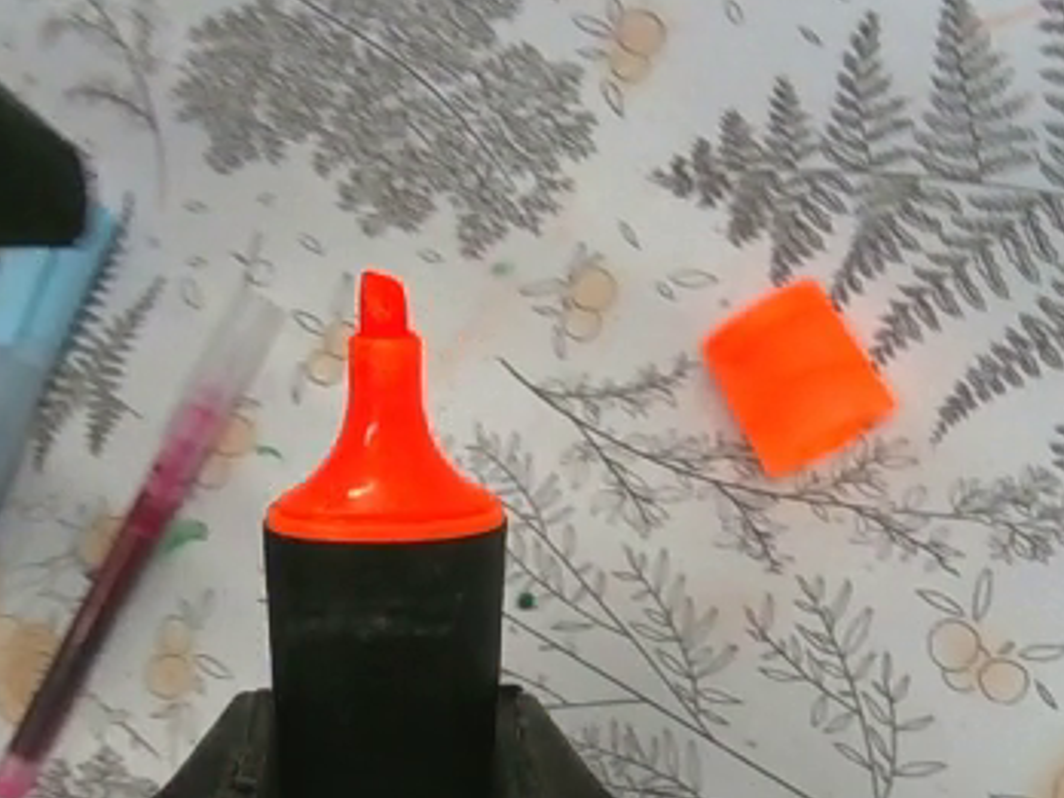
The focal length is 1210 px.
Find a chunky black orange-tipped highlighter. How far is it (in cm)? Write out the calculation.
Location: (386, 542)
Edge pixels: (273, 669), (496, 669)
Span in pixels = 496 - 273 = 223 px
Physical span ≈ 2.6 cm
Distance = focal length * physical span / span in pixels = 1210 * 2.6 / 223 = 14.1 cm
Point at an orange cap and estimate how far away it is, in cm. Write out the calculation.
Location: (802, 386)
Edge pixels: (754, 303), (836, 446)
Span in pixels = sqrt((836 - 754)^2 + (446 - 303)^2) = 165 px
Physical span ≈ 3.2 cm
Distance = focal length * physical span / span in pixels = 1210 * 3.2 / 165 = 23.5 cm
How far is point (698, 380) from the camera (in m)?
0.251
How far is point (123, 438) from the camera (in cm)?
30.9
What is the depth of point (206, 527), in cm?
29.5
